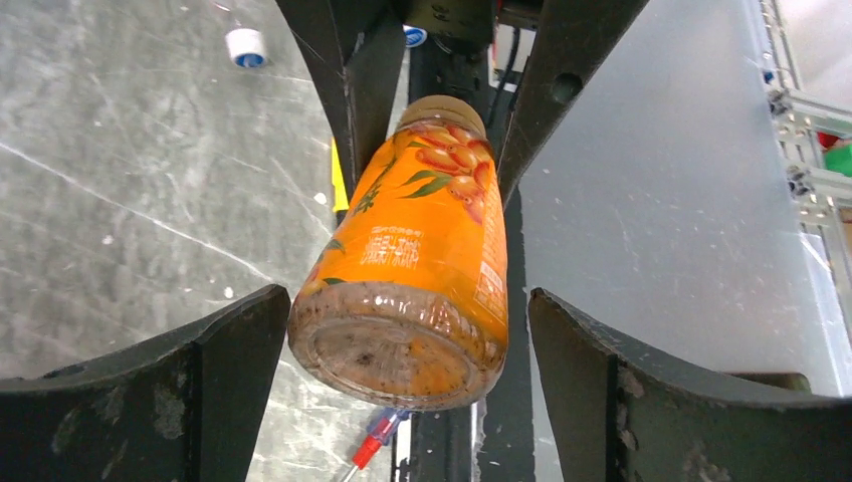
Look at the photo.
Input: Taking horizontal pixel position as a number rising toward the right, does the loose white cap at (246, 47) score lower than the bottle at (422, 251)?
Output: Yes
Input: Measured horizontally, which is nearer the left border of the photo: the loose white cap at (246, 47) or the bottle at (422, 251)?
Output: The loose white cap
